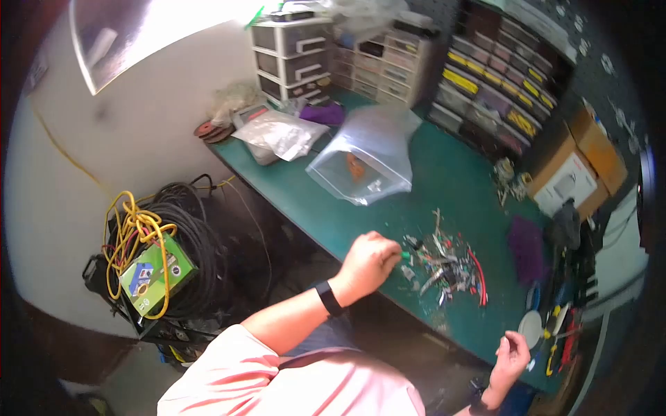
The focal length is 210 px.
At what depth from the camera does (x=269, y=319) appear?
0.952 ft

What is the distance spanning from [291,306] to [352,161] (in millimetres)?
342

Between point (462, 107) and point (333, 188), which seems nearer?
point (333, 188)

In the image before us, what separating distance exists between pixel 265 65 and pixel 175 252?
0.629 meters

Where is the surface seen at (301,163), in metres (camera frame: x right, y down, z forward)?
(-0.062, -0.083, 0.477)

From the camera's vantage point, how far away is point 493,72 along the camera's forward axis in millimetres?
370

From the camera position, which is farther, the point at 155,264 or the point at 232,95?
the point at 232,95

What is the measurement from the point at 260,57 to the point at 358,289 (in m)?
0.744

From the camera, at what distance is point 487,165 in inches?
21.47

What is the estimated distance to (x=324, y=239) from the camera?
427 mm

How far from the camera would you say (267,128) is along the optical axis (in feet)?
1.526

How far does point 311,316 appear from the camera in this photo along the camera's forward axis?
29.8 centimetres

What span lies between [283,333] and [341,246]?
0.202 meters

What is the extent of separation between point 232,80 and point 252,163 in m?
0.377

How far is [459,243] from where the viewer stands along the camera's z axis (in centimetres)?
40.2

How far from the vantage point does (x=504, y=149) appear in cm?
49.8

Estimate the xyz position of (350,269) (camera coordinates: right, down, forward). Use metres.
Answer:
(0.035, 0.110, 0.322)

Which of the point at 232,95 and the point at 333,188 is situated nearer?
the point at 333,188

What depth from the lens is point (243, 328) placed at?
27.9 centimetres

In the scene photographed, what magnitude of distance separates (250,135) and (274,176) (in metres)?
0.117

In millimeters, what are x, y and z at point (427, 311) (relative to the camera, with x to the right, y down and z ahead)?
(186, 211, 330)
